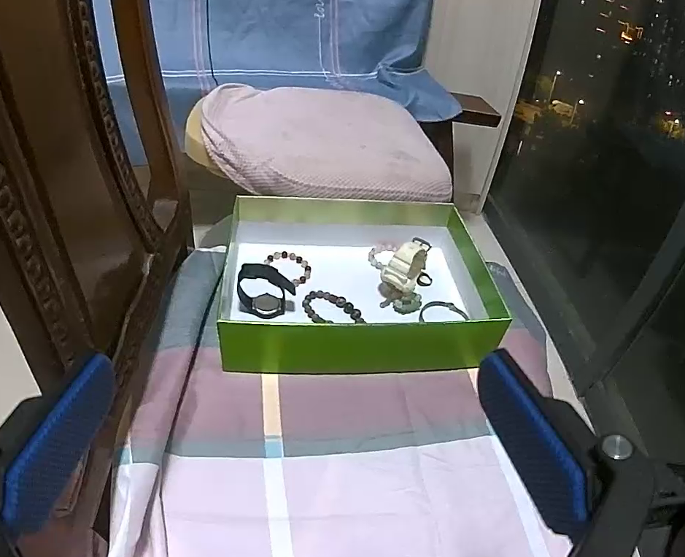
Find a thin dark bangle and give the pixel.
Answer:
(442, 312)

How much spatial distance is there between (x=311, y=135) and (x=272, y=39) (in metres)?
0.527

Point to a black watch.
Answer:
[265, 293]

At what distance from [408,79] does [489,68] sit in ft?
1.006

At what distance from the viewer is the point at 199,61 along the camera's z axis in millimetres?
932

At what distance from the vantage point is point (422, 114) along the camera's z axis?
3.248 feet

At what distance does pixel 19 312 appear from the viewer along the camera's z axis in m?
0.194

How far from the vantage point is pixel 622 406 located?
2.748 ft

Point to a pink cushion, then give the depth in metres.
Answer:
(323, 144), 0.631 metres

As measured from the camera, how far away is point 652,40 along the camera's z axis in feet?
2.339

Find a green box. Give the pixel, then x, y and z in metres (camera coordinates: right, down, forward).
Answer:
(352, 343), at (0.010, 0.058, 0.398)

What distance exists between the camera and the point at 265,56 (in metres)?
1.001

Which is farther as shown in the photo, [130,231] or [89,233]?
[130,231]

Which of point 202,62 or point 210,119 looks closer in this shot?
point 210,119

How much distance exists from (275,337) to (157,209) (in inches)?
7.22

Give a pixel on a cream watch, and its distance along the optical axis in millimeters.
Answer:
(403,265), 485 millimeters

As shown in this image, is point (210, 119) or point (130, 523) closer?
point (130, 523)

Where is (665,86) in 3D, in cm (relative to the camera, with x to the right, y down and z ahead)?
(70.8, -37.2, 70.8)

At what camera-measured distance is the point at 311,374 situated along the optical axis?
1.392 ft

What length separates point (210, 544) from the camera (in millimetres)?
285

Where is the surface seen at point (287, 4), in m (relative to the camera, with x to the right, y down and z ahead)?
(-0.122, -0.672, 0.954)

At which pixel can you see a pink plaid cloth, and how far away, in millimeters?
(329, 462), 358 millimeters

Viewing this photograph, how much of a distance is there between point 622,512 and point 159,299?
39.0 centimetres
